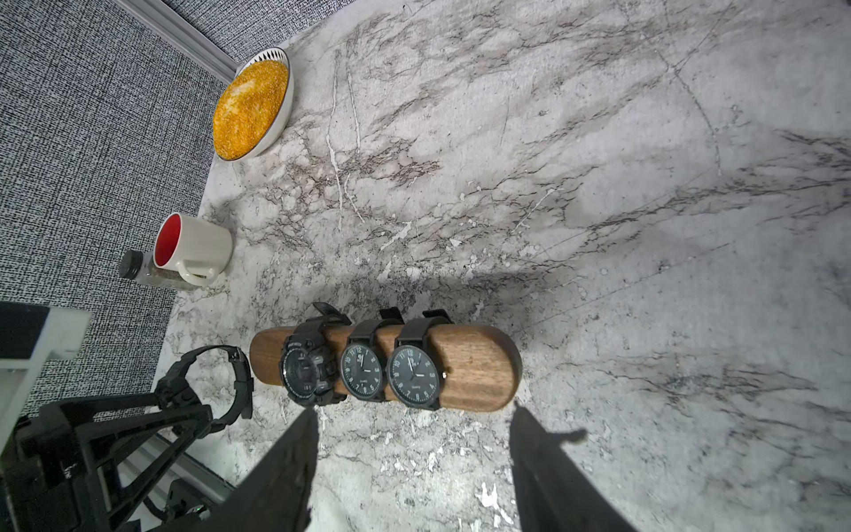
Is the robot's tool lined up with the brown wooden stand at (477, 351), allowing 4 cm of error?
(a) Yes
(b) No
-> b
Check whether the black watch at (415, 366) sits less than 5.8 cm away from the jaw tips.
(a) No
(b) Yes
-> a
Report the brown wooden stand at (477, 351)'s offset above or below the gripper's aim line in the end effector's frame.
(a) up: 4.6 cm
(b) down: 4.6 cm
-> b
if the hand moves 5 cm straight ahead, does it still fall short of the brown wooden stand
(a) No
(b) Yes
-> b
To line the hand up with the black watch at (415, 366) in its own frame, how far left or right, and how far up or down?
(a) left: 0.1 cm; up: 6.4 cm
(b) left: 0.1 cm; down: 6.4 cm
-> b
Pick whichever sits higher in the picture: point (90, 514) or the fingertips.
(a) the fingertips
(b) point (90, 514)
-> a
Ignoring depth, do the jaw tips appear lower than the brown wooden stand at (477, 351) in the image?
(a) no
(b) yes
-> b
